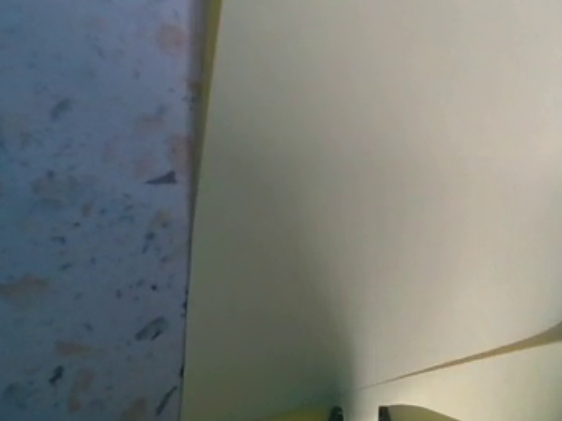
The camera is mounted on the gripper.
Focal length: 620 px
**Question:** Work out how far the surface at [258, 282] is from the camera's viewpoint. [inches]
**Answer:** Roughly 3.0 in.

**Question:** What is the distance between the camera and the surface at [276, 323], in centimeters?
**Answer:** Around 8.0 cm.

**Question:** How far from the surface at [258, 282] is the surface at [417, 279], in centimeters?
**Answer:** roughly 3.0 cm

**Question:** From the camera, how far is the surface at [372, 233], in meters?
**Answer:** It's roughly 0.086 m from the lens.

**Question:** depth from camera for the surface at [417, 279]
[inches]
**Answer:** 3.7 in from the camera.

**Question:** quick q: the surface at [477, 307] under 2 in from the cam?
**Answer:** no

